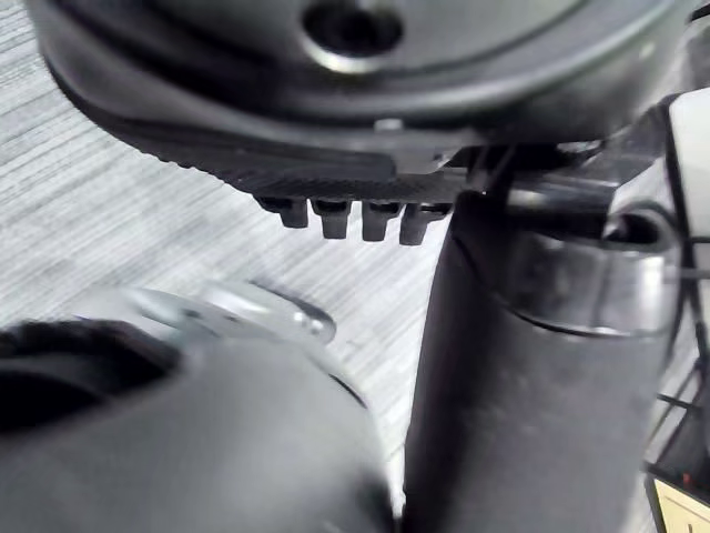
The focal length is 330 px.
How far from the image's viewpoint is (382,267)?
695mm

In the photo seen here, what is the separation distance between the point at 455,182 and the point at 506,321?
0.035 meters

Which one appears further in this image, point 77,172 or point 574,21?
point 77,172

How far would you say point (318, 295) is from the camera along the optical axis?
647 mm

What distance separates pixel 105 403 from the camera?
0.121 m

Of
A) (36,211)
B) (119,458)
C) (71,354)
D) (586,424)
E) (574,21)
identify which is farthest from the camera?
(36,211)

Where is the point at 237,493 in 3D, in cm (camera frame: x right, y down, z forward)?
(-4.3, 6.8, 10.9)

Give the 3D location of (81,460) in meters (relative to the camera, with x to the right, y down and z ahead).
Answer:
(-0.085, 0.052, 0.097)

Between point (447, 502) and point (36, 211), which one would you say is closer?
point (447, 502)

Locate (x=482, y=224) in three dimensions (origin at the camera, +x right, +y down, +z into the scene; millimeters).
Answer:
(21, -11, 61)

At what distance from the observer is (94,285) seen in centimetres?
50.9

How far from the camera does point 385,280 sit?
0.708 meters

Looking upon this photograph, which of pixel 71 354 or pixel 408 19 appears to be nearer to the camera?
pixel 408 19

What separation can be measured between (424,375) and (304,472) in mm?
77

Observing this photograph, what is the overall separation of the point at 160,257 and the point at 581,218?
603 millimetres

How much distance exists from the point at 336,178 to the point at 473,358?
47 mm

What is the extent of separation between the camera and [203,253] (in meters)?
0.555

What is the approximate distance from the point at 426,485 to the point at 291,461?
6.8 centimetres

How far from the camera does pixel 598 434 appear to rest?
0.211 feet

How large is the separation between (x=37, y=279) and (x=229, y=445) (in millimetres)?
566

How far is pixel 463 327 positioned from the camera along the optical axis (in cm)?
6.8

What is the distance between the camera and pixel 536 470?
6.7 cm

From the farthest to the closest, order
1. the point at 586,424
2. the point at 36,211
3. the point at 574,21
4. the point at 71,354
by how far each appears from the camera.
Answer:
1. the point at 36,211
2. the point at 71,354
3. the point at 586,424
4. the point at 574,21
